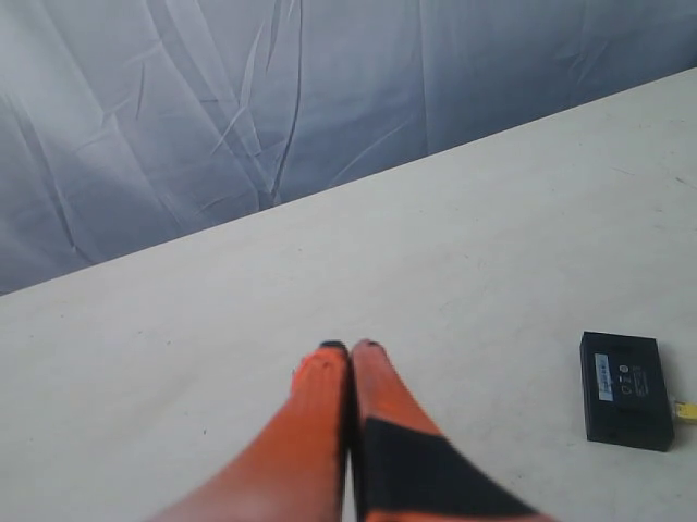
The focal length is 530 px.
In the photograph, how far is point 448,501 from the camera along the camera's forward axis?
0.06 metres

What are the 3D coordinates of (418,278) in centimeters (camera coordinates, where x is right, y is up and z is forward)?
(7.3, -4.3, 55.1)

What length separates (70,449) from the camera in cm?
45.5

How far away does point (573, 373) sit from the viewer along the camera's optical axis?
451 millimetres

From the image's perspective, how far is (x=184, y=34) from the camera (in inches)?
25.40

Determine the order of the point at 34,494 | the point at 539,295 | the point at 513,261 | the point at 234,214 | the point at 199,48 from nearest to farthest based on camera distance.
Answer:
the point at 34,494 → the point at 539,295 → the point at 513,261 → the point at 199,48 → the point at 234,214

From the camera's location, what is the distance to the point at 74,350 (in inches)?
21.07

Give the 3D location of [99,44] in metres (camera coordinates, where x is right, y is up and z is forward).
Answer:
(-0.283, 0.221, 0.618)

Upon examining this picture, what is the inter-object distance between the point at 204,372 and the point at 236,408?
2.13 inches

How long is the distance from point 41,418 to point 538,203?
54.6 centimetres

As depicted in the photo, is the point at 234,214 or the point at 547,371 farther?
the point at 234,214

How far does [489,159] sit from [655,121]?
0.742ft

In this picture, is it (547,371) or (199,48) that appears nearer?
(547,371)

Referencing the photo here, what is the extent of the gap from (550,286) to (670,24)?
631 millimetres

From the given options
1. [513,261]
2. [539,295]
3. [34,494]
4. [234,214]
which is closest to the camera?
[34,494]

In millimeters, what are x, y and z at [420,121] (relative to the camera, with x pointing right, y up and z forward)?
(115, 182, 843)

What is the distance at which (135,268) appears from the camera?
617mm

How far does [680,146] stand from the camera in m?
0.66

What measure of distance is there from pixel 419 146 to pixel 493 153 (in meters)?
0.19

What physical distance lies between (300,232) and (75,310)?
10.02 inches

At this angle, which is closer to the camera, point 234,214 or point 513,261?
point 513,261

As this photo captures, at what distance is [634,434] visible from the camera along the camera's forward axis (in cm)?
38.1

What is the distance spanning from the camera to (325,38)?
710 mm
